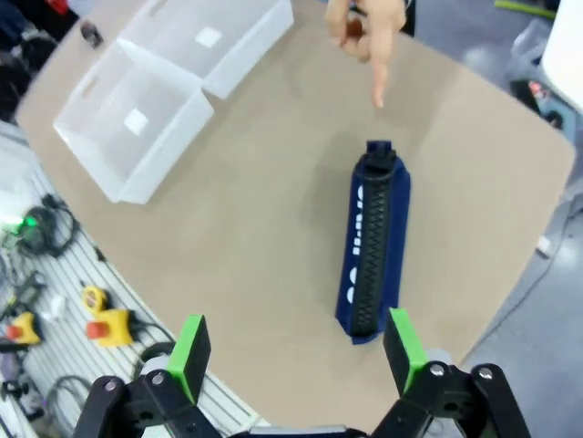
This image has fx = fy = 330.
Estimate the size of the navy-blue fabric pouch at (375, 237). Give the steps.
Physical size ≈ 22.6 cm
Endpoints: (363, 342), (386, 141)
Apparent size = √((386 - 363)² + (342 - 141)²) = 202 px
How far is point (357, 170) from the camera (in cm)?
34.8
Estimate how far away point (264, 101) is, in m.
0.491
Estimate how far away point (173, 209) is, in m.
0.494
